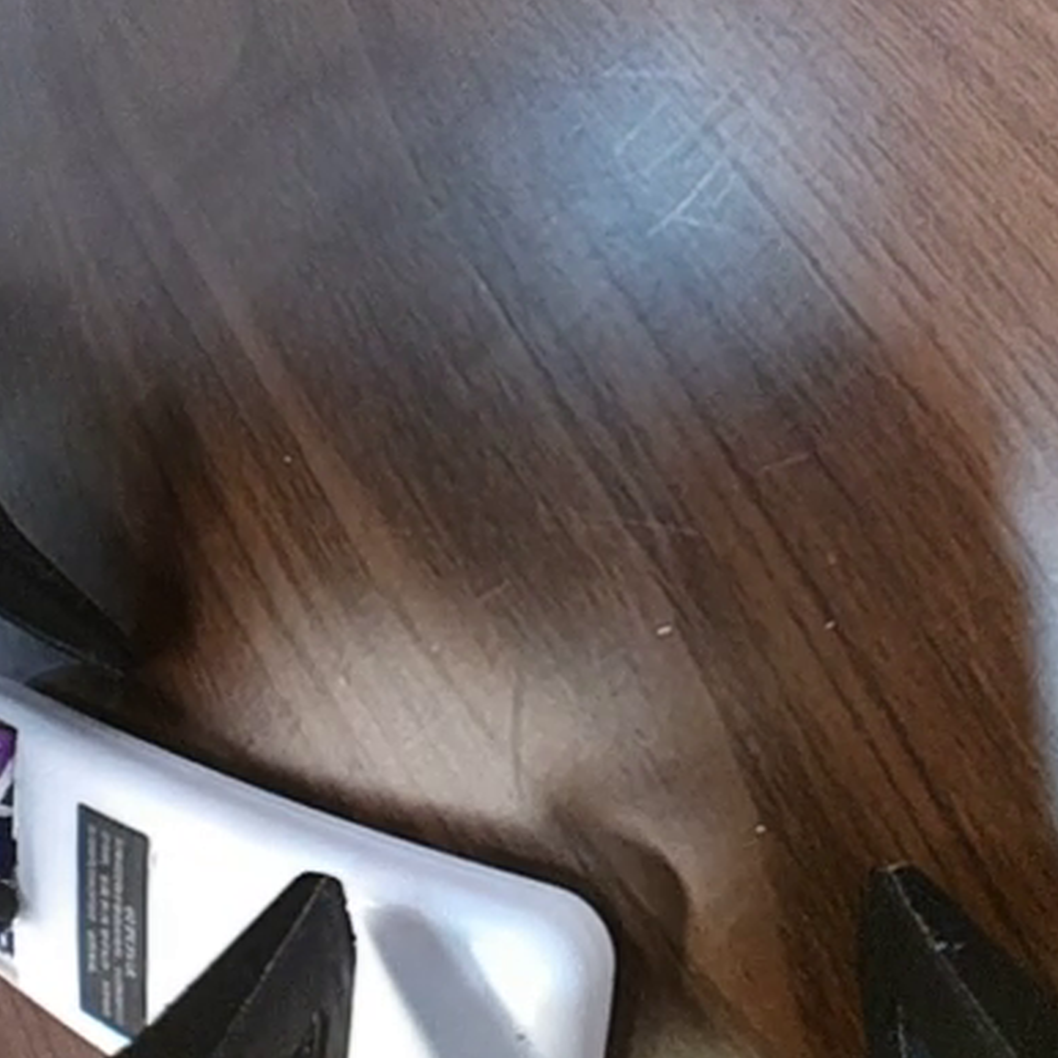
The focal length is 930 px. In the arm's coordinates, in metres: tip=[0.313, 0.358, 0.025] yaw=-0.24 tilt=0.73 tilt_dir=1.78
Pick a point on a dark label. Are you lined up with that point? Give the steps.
Dark label: at (113, 851)
Where the gripper would land, going straight down: (648, 893)
Offset right in the image ≈ -0.076 m
Offset up in the image ≈ -0.001 m
Image right, in the arm's axes = (cos(yaw), sin(yaw)) = (cos(-0.24), sin(-0.24)) = (0.971, -0.238)
Image up, in the arm's axes = (-sin(yaw), cos(yaw)) = (0.238, 0.971)
Move = offset right × image right + offset up × image up = -0.076 × (0.971, -0.238) + (-0.001) × (0.238, 0.971) = (-0.074, 0.017) m
New position = tip + move = (0.313, 0.358) + (-0.074, 0.017) = (0.239, 0.375) m
Distance to move = √((-0.074)² + 0.017²) = 0.076 m
Lined up (within 0.02 m)? 0.076 ≥ 0.02, so no
